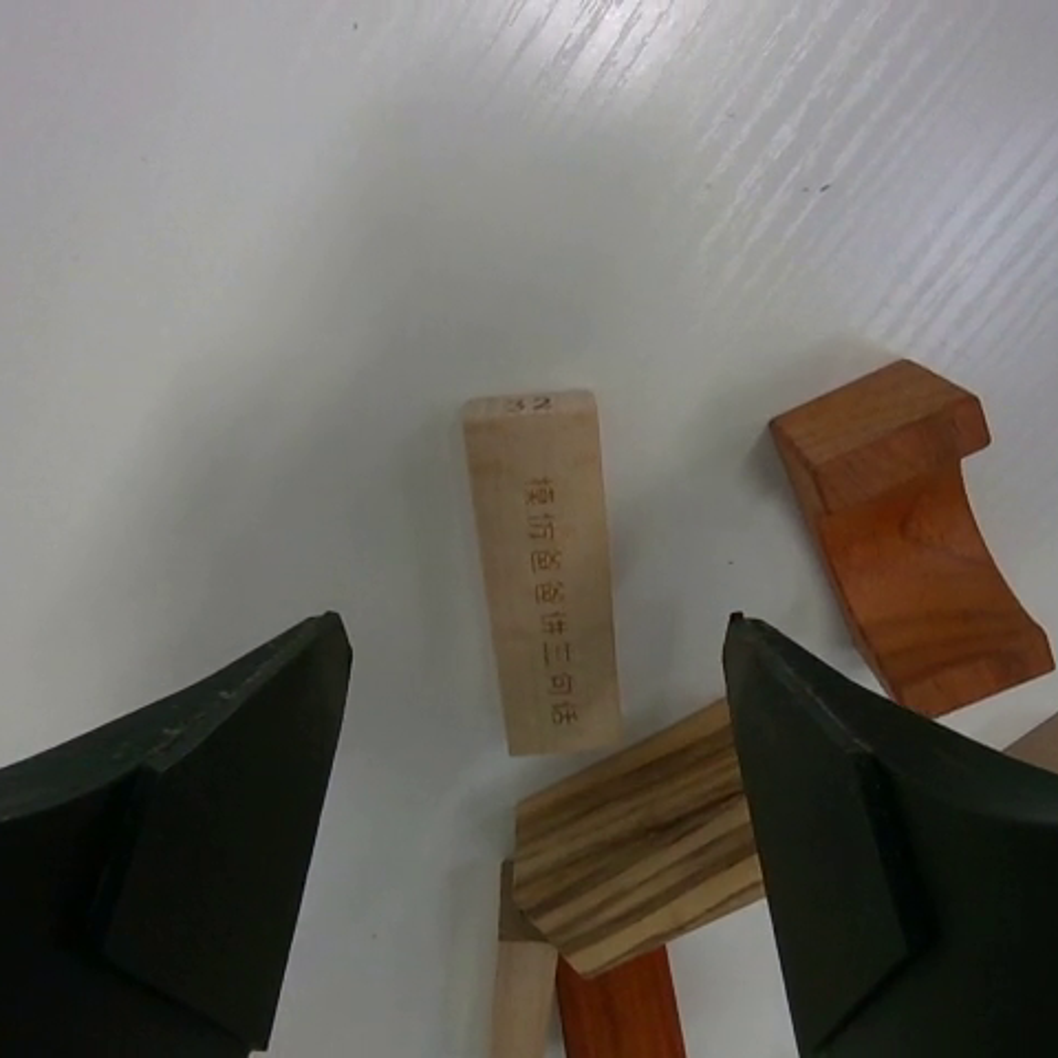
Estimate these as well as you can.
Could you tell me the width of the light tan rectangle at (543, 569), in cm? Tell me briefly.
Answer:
The breadth of the light tan rectangle at (543, 569) is about 2.5 cm.
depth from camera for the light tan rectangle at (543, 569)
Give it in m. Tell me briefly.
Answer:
The light tan rectangle at (543, 569) is at a depth of 0.168 m.
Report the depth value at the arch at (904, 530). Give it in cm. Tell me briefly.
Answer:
The range from the camera to the arch at (904, 530) is 16.9 cm.
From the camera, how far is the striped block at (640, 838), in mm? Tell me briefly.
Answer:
From the viewpoint of this photo, the striped block at (640, 838) is 178 mm away.
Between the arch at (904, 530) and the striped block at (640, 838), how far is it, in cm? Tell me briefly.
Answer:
The estimated distance from the arch at (904, 530) to the striped block at (640, 838) is 8.2 cm.
